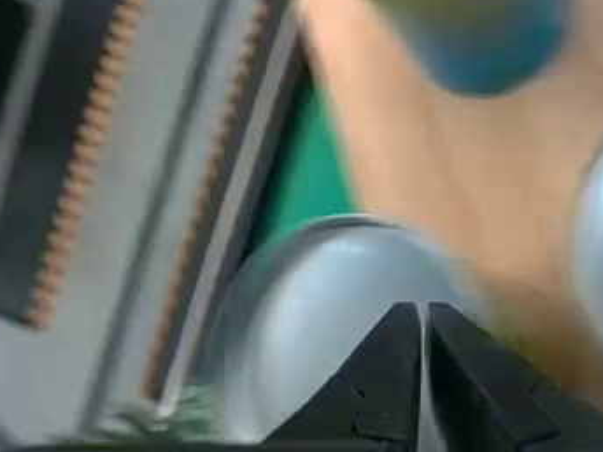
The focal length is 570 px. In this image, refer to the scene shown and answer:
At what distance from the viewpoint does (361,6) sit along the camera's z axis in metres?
0.264

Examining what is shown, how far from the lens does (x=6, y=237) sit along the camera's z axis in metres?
2.192

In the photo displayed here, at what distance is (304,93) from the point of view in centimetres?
45.3

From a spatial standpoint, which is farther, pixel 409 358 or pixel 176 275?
pixel 176 275

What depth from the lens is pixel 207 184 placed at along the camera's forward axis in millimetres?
1691

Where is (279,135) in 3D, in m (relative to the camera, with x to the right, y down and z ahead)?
(-0.016, -0.071, 0.454)

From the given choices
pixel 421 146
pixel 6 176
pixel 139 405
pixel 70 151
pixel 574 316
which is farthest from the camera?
pixel 6 176

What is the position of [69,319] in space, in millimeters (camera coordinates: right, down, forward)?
(-735, 300, 1913)

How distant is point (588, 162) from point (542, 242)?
34mm

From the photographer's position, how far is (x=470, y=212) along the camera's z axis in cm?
21.6

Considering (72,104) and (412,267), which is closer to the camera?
(412,267)

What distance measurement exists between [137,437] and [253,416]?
0.255 metres

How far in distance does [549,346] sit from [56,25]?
2.487 meters

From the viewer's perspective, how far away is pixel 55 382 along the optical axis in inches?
74.46

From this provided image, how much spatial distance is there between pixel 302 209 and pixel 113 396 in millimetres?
1498

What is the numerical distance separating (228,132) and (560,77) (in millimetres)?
1532

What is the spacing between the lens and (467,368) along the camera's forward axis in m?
0.074

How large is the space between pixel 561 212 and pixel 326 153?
0.835 ft

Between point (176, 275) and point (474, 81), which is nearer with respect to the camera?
point (474, 81)

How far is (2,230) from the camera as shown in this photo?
2213 mm

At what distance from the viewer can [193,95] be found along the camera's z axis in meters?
1.813

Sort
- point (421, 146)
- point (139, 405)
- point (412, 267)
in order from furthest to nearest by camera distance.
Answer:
point (139, 405)
point (421, 146)
point (412, 267)

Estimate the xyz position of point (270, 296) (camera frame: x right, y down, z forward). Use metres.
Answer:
(-0.007, 0.018, 0.145)
